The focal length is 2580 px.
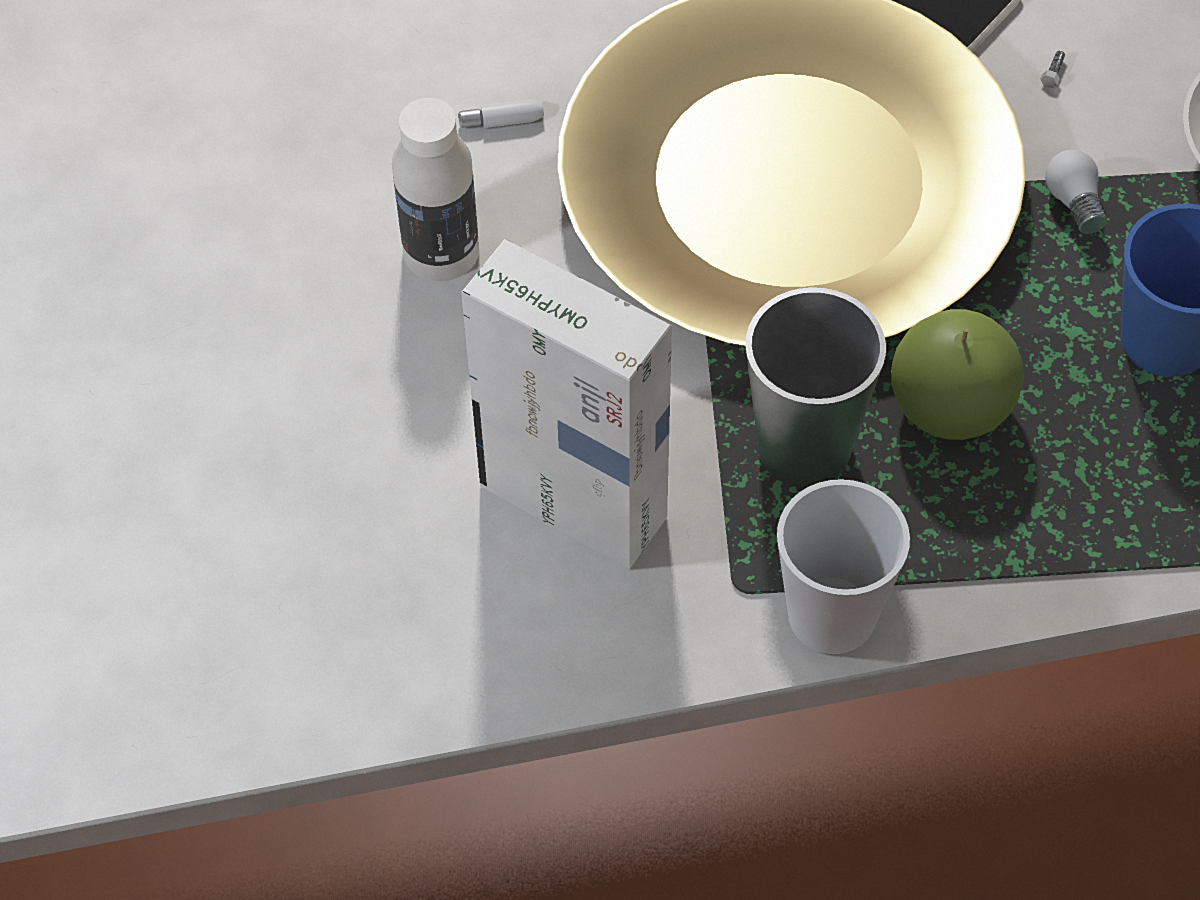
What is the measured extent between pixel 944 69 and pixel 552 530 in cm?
37.3

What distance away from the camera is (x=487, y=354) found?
4.128 feet

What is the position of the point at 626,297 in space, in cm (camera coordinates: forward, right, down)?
(144.3, 1.5, -8.5)

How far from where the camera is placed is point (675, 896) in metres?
2.009

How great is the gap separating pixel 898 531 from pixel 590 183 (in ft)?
1.010

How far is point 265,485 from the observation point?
1381mm

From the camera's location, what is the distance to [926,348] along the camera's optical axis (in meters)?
1.348

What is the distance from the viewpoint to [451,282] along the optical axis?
1450 millimetres

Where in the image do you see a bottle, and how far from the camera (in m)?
(435, 192), 1.381 m

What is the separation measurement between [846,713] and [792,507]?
0.844 metres

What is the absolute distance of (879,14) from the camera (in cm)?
151.9

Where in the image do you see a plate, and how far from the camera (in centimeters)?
[790, 160], 148.4 centimeters

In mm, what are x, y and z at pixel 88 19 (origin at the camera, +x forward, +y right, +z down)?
(1553, -308, -259)

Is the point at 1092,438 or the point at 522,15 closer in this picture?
the point at 1092,438

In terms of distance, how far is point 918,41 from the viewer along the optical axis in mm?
1510

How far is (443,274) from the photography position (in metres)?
1.445

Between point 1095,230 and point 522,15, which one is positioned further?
point 522,15

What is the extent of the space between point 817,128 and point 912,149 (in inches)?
2.22

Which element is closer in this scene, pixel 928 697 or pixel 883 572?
pixel 883 572
